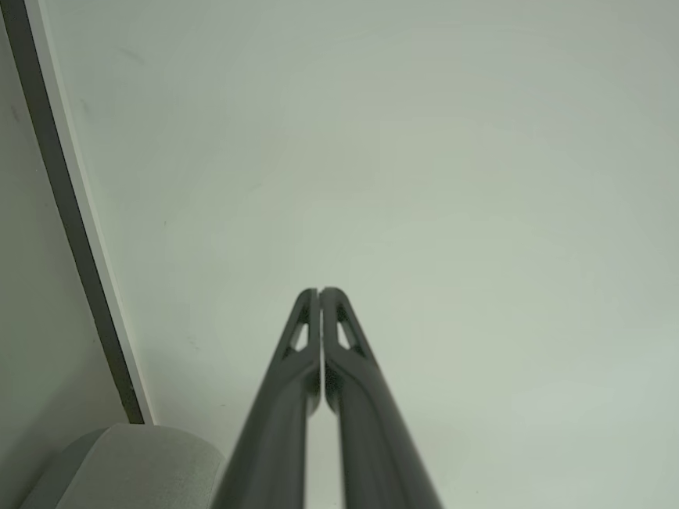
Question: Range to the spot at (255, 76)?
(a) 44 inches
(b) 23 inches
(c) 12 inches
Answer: b

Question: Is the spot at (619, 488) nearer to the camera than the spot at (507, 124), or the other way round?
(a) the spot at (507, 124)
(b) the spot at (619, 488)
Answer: a

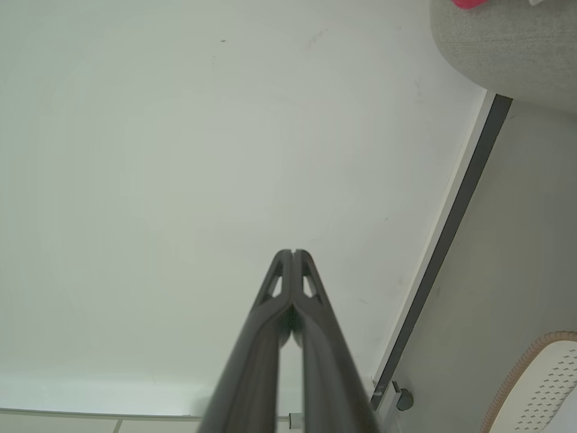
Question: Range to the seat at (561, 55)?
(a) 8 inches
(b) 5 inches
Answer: a

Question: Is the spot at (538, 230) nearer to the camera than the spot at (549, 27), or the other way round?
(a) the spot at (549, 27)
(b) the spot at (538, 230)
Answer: a

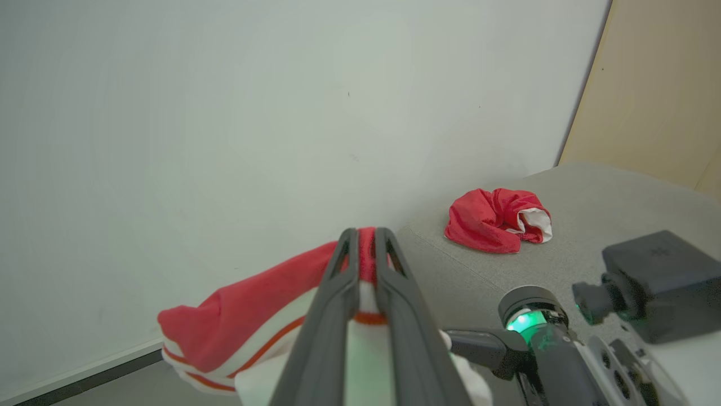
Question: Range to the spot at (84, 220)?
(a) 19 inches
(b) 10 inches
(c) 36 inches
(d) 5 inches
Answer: a

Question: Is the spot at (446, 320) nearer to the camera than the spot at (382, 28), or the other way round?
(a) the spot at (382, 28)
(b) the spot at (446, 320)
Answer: b

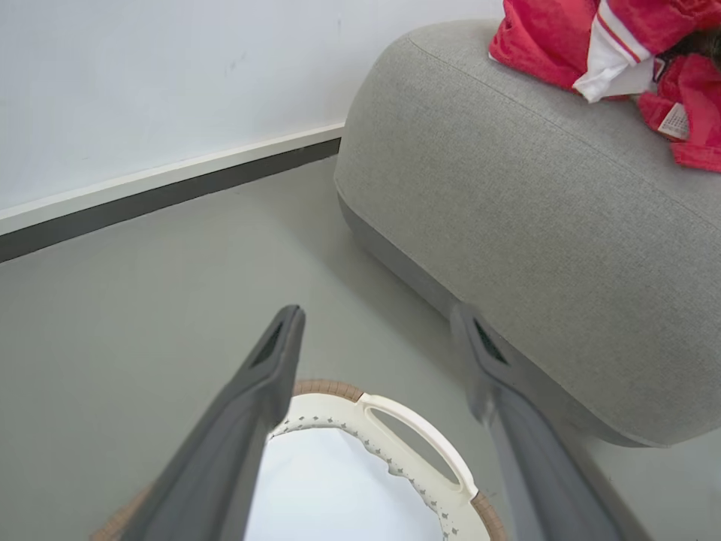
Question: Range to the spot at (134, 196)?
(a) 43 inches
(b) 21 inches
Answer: b

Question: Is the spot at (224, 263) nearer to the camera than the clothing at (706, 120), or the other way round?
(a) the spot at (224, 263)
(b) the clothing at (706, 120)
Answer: b

